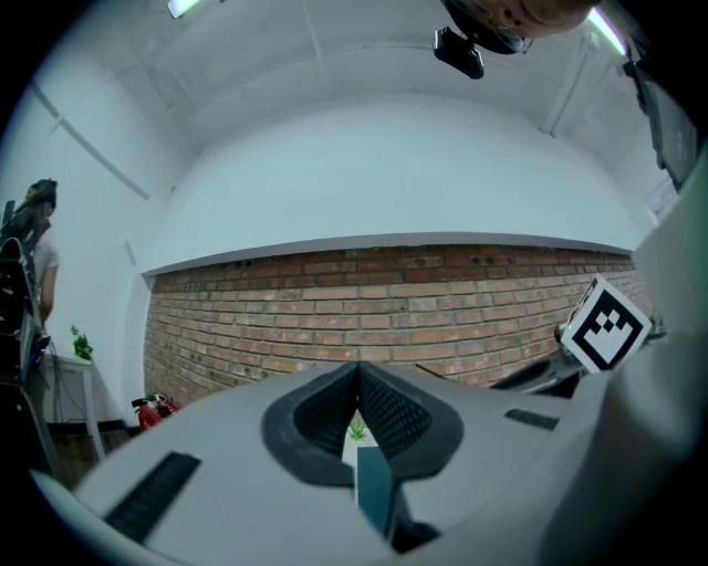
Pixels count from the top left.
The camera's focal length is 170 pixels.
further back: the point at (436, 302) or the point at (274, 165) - The point at (274, 165).
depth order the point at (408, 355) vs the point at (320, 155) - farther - The point at (320, 155).
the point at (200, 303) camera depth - 74.6 cm.
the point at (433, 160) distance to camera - 63.8 cm.
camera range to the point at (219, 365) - 62.0 cm.
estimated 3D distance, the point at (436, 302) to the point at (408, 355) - 22.2 cm.
